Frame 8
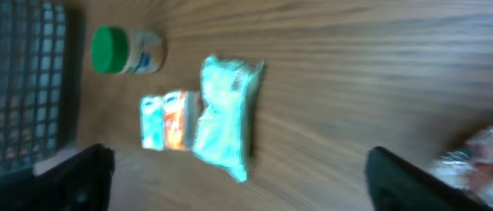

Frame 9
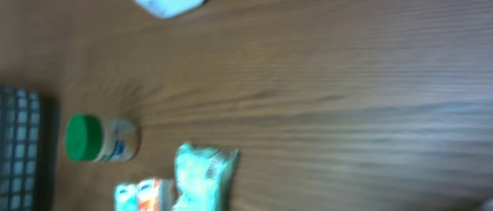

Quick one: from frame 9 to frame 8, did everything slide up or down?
Up

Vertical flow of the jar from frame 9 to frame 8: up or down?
Up

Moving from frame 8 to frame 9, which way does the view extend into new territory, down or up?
Up

